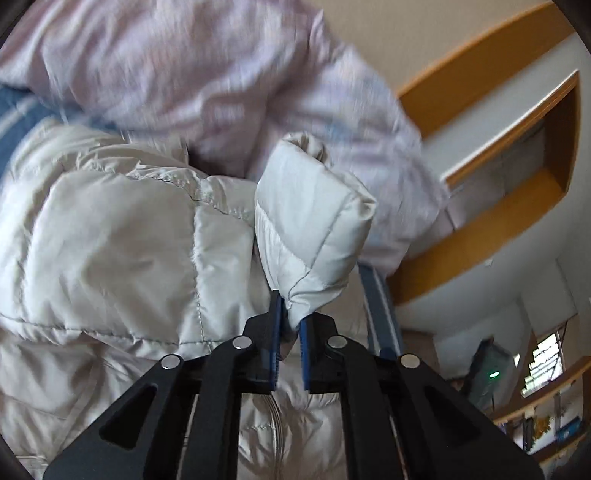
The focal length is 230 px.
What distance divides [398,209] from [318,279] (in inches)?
19.05

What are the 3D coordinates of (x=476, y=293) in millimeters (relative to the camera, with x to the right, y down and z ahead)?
(1728, 510, 1701)

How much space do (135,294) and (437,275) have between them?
1.704 meters

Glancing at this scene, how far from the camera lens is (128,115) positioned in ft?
0.747

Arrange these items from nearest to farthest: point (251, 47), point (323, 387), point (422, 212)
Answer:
point (323, 387) < point (251, 47) < point (422, 212)

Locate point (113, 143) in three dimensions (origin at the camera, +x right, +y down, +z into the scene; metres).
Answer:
(-0.227, -0.121, 0.209)

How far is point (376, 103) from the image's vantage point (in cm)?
36.0

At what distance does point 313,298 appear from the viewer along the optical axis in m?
0.091

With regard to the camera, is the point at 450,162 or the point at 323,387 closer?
the point at 323,387

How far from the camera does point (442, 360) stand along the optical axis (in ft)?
10.685

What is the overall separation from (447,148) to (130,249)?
2.501 ft

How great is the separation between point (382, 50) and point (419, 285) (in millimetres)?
1524

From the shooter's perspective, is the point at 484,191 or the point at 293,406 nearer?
the point at 293,406

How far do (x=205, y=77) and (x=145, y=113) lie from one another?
0.310 ft

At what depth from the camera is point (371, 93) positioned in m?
0.351

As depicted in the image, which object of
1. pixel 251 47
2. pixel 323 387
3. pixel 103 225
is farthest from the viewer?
pixel 251 47

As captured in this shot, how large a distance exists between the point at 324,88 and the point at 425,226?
48.2 cm

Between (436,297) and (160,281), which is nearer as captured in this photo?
(160,281)

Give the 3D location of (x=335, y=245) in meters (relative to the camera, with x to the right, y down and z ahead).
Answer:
(0.013, 0.002, 0.077)

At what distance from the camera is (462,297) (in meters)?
1.704

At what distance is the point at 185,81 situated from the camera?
9.23 inches

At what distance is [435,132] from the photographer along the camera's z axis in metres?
0.511

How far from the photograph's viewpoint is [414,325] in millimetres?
2124
